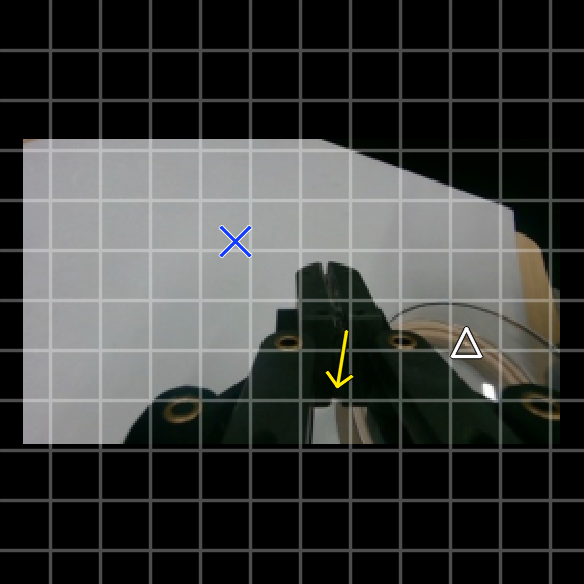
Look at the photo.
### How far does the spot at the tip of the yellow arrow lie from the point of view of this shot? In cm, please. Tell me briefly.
That's 8.8 cm.

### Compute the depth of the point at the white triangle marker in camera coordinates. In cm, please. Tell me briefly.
Close to 13.5 cm.

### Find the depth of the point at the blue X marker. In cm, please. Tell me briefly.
Its depth is about 29.1 cm.

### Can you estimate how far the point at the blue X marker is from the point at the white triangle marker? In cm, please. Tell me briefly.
I get 21.0 cm.

